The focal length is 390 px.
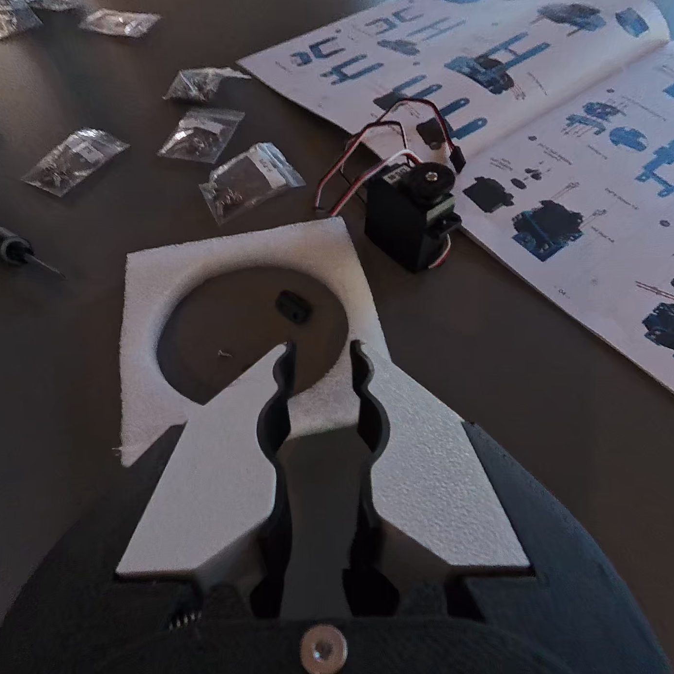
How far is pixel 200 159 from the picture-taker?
10.71 inches

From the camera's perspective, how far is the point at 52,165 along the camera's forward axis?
26.9 cm

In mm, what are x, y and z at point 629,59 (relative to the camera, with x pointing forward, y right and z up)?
(327, 222, 206)

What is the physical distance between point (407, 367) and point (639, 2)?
38.2 cm

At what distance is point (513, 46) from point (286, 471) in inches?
13.74

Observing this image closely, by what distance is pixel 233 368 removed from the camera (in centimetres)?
18.6

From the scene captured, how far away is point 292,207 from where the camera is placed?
9.72 inches

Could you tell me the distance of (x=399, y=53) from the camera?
336 millimetres

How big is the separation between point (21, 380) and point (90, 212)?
0.115 metres

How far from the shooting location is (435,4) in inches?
15.39

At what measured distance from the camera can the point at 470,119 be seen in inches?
10.99

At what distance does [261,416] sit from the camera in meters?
0.095

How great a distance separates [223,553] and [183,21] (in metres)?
0.466

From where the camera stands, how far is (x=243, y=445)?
86mm

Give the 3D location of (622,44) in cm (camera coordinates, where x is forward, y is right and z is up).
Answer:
(32.7, 21.5, 21.7)

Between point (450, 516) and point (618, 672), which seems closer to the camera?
point (618, 672)

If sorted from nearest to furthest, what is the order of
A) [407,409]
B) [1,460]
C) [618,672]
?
[618,672]
[407,409]
[1,460]

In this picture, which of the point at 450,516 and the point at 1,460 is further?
the point at 1,460

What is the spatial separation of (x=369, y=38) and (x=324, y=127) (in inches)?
5.02

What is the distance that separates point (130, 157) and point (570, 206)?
0.925 feet

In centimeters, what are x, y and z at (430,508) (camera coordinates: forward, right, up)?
(7.1, 1.8, -3.3)

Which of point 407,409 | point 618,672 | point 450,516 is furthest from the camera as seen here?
point 407,409
